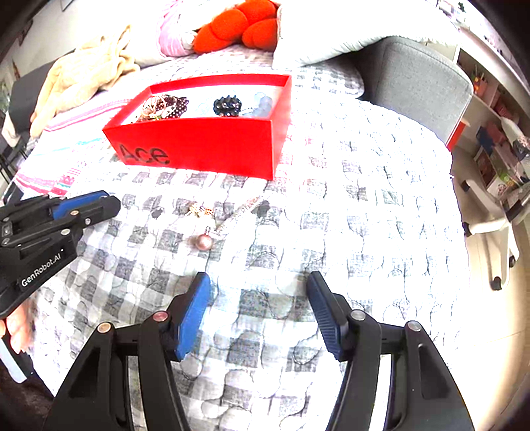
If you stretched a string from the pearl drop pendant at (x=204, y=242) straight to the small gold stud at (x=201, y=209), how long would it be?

3.2cm

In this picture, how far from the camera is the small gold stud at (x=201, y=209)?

15.4cm

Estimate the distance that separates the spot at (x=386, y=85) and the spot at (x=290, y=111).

21.5cm

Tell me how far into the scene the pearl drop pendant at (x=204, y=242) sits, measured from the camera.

13.3cm

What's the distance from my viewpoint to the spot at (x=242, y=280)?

12.5cm

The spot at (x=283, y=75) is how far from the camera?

15.8cm

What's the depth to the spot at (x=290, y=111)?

18.8cm

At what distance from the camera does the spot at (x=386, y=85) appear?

22.9cm

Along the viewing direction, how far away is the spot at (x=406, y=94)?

22.2cm

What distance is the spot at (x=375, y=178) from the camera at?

16.0cm

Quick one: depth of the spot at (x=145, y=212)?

15.9cm

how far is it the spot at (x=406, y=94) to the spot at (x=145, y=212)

40.9cm

